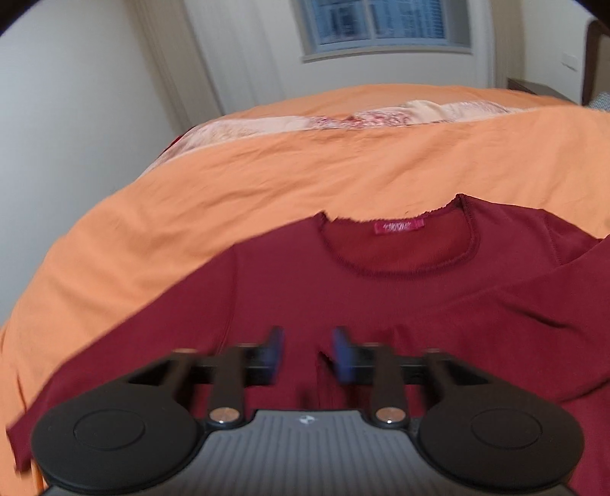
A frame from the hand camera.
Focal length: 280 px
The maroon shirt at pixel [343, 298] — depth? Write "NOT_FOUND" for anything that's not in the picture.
25.0cm
